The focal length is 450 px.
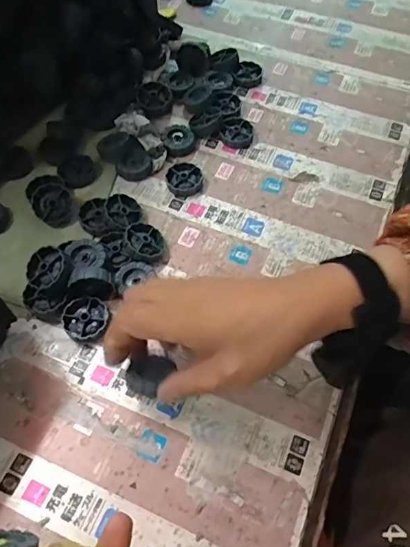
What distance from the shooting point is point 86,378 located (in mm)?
380

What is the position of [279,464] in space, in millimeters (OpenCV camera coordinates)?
(57, 146, 346)

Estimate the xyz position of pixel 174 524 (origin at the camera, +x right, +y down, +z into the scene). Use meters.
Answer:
(-0.022, 0.180, 0.327)

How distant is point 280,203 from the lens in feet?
1.539

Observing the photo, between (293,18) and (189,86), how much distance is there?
0.652ft

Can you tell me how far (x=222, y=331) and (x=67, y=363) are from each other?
16.8 cm

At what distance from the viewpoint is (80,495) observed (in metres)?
0.337

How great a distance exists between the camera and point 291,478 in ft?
1.119

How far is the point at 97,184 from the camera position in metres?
0.471

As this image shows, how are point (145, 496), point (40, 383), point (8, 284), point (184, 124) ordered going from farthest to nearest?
point (184, 124) > point (8, 284) > point (40, 383) > point (145, 496)

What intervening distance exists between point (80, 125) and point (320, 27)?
34.6 centimetres

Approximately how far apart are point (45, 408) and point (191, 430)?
11.9 cm

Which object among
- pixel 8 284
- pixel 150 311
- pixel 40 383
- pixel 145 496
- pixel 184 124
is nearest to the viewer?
pixel 150 311

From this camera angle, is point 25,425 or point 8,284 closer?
point 25,425

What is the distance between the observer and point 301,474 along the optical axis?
34.5 cm

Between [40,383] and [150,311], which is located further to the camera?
[40,383]

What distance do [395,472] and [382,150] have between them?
326 mm

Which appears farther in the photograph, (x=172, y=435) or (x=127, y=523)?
(x=172, y=435)

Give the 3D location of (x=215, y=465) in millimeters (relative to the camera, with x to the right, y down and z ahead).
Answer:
(8, 146, 346)

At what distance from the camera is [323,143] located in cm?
50.0

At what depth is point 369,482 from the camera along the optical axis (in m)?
0.375

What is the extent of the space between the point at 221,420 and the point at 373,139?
349mm

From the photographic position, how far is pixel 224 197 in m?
0.476
